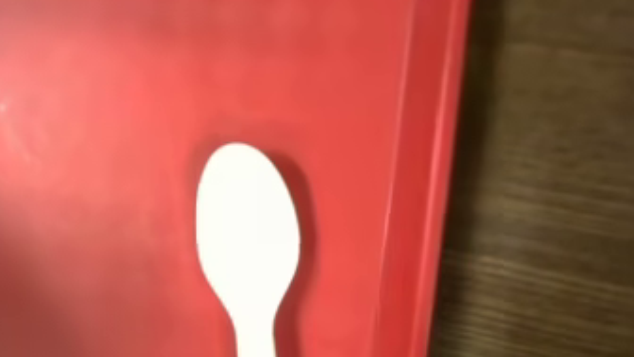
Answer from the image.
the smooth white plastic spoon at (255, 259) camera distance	19.3 cm
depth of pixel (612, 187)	19.4 cm
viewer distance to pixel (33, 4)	21.1 cm
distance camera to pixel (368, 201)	19.8 cm
